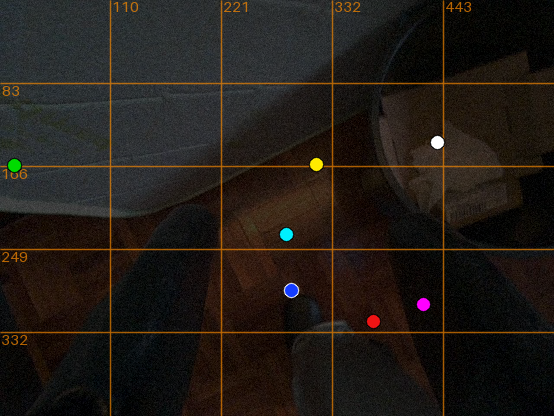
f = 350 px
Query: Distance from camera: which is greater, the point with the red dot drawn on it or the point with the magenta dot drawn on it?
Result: The point with the red dot drawn on it
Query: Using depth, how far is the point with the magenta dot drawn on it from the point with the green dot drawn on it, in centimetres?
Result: 34.3 cm
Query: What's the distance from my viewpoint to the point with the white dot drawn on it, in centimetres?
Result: 47.8 cm
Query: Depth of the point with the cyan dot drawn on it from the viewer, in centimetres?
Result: 64.4 cm
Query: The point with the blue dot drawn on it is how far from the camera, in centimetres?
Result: 63.6 cm
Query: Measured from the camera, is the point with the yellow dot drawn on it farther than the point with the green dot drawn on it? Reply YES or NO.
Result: YES
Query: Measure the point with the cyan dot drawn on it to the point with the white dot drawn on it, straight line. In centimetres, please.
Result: 29.7 cm
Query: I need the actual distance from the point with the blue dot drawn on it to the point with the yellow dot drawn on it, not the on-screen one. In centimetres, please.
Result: 23.5 cm
